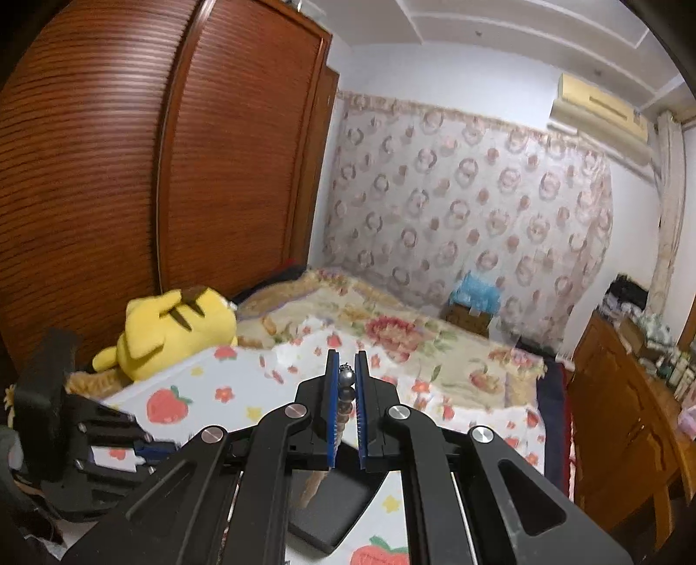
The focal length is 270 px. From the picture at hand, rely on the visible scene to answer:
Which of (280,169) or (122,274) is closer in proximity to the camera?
(122,274)

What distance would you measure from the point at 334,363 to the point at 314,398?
2.0 cm

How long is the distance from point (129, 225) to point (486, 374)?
4.801ft

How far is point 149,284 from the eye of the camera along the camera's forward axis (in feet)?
2.588

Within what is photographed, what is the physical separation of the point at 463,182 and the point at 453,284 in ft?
2.558

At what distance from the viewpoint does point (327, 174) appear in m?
2.172

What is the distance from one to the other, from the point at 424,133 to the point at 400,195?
54.8 cm

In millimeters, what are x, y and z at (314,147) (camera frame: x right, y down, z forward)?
(-259, -1164, 1911)

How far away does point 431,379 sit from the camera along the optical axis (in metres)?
0.948

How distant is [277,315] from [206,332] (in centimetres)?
39.0

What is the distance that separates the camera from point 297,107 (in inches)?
40.59

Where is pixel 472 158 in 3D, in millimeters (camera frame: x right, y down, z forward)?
(909, -972, 1606)

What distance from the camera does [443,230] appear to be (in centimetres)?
188.3

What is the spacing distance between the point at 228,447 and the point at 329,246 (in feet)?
7.857

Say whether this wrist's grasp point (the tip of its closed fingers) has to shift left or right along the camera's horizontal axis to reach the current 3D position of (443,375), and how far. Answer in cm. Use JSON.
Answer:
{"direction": "right", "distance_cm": 38.1}

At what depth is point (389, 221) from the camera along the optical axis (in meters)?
2.063

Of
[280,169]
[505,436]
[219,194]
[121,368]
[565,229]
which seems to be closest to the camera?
[121,368]

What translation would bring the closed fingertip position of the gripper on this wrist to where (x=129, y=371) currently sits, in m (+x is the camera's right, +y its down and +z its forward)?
(-0.568, 0.169, 0.378)

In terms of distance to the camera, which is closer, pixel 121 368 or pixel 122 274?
pixel 121 368

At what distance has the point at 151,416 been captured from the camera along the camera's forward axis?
304mm

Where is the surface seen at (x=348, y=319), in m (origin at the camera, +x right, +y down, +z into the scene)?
(0.007, 0.120, 1.246)

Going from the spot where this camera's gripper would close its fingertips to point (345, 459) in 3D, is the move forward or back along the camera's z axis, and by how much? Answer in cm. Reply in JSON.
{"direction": "forward", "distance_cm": 16.6}

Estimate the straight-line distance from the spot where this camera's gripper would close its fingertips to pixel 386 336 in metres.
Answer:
1.059

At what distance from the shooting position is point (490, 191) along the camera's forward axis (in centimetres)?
162.2

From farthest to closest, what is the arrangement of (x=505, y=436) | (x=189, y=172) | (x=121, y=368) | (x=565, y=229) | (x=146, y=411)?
(x=565, y=229), (x=189, y=172), (x=505, y=436), (x=121, y=368), (x=146, y=411)

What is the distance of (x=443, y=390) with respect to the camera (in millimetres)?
896

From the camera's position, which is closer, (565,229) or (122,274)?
(122,274)
